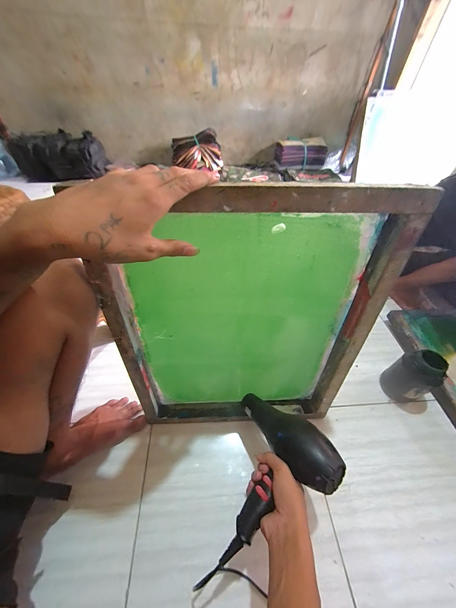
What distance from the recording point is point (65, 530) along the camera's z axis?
0.462 meters

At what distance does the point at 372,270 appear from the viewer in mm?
359

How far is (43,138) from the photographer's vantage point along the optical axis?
5.281 ft

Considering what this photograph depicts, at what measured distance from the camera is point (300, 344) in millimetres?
475

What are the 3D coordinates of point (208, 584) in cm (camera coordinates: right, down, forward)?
(-3.5, 51.4, 41.6)

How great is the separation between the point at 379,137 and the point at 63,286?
2.569 meters

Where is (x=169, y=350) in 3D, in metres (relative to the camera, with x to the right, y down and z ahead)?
(-0.122, 0.098, 0.475)

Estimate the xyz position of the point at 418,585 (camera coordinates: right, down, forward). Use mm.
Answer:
(345, 512, 413)

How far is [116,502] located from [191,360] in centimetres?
34.3

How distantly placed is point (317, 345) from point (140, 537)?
525 millimetres

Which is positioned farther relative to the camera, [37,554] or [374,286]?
[37,554]

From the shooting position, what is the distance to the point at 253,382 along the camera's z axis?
1.812ft

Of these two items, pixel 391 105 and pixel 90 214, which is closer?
pixel 90 214

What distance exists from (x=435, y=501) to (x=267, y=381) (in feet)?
1.424

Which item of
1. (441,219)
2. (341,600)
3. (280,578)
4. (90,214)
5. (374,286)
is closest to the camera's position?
(90,214)

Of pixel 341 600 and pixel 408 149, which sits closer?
pixel 341 600

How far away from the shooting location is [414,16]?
56.43 inches

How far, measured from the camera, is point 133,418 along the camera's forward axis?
1.945 feet

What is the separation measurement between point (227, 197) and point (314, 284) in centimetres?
21.0

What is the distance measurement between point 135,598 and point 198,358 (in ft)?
1.411

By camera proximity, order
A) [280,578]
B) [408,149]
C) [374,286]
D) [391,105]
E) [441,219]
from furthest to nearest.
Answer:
[408,149] → [391,105] → [441,219] → [374,286] → [280,578]

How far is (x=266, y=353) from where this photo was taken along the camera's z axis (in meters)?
0.491

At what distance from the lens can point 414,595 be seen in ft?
1.333
